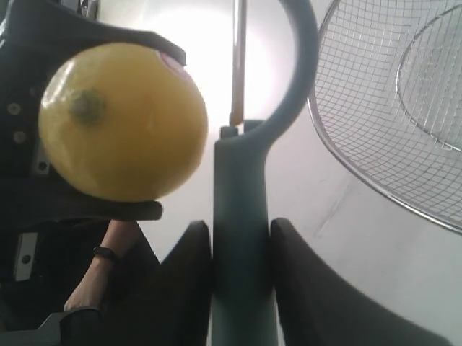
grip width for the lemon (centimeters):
5.3
